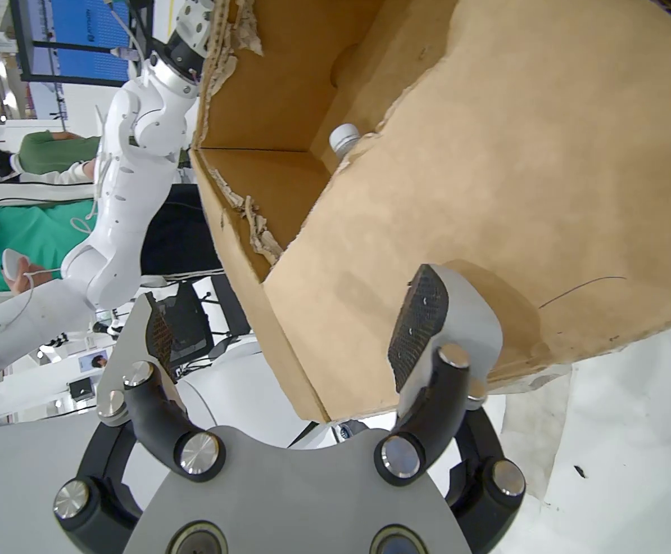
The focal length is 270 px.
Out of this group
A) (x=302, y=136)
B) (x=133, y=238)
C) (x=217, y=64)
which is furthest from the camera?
(x=133, y=238)

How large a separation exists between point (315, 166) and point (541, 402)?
1.136ft

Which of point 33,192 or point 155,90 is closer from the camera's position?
point 155,90

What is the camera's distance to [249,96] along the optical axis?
25.4 cm

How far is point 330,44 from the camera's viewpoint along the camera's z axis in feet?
0.842

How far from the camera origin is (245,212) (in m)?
0.251

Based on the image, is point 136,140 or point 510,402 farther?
point 136,140

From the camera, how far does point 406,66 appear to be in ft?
0.824

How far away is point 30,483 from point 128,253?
33.6 cm

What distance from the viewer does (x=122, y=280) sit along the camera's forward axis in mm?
452

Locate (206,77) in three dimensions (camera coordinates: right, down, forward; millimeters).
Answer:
(-116, -175, 220)

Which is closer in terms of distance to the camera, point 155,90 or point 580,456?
point 580,456

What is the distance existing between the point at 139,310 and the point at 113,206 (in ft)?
1.383

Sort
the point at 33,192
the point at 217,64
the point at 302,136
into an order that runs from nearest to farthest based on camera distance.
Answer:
the point at 217,64, the point at 302,136, the point at 33,192

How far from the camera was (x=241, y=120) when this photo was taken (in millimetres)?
270

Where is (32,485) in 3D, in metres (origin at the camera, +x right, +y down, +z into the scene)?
(-0.323, 0.224, 0.234)

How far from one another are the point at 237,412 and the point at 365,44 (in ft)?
1.642

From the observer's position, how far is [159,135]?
0.367m

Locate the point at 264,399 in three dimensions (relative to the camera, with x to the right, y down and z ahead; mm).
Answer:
(-120, 198, 423)

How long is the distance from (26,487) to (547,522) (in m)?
0.534

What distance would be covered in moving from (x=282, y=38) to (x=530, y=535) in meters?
0.542

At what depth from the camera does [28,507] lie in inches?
8.69

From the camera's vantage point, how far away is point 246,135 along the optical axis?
0.288 meters
